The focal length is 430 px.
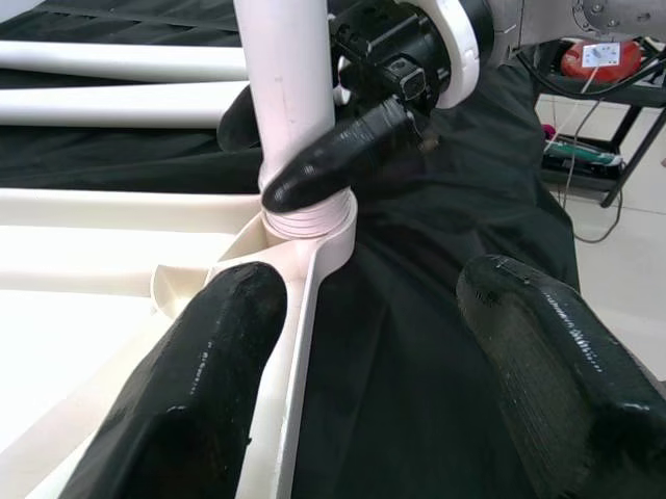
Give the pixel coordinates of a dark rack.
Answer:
[624,96]

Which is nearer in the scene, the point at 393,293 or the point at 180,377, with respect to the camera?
the point at 180,377

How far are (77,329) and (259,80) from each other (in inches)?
6.32

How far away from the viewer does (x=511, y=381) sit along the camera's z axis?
7.8 cm

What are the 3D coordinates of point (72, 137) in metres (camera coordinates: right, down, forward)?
(-0.212, -0.089, 0.336)

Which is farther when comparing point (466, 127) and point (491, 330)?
point (466, 127)

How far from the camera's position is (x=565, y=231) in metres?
0.266

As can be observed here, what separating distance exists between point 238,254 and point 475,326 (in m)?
0.150

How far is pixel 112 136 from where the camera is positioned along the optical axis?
0.332m

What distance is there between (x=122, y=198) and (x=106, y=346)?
0.290 feet

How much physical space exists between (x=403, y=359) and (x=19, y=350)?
0.639 feet

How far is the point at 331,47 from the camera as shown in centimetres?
19.5

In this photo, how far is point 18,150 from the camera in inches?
13.10

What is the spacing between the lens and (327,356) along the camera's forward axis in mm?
214

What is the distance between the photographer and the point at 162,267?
0.747 feet

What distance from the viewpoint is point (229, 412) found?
0.213ft

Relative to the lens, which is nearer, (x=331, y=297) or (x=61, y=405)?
(x=61, y=405)

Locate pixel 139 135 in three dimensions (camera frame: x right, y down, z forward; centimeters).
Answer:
(-15.4, -8.9, 32.9)
